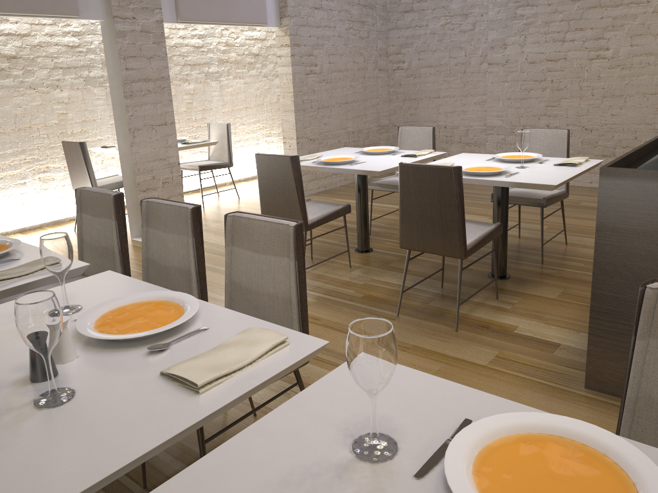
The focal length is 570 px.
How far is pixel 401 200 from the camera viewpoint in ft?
10.4

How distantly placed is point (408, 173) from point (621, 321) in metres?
1.26

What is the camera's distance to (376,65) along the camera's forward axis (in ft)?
25.0

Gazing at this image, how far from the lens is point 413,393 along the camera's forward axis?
45.3 inches

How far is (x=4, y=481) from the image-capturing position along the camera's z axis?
0.95 meters

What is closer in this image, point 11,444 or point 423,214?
point 11,444

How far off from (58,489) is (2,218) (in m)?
5.48

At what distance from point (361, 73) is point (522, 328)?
5008mm

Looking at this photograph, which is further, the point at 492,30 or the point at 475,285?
the point at 492,30

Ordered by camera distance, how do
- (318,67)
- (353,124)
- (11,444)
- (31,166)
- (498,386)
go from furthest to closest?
1. (353,124)
2. (318,67)
3. (31,166)
4. (498,386)
5. (11,444)

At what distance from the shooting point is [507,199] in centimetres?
372

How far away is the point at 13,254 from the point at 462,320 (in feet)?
7.50

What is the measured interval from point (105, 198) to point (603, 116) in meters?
5.51

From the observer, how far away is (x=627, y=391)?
51.8 inches

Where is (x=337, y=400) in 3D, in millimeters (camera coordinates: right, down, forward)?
(16, 356, 1140)

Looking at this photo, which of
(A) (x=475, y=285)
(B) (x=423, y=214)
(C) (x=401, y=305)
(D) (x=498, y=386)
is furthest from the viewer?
(A) (x=475, y=285)

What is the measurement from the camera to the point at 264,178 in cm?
383

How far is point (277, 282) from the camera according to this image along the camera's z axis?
79.6 inches

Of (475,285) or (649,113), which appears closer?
(475,285)

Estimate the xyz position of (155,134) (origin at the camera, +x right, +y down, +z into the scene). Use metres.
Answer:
(-1.57, -0.80, 5.14)

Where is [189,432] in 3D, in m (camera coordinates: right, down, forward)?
(-0.27, 0.41, 1.11)

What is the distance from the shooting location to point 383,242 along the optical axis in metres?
4.81

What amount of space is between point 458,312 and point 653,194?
4.05 feet
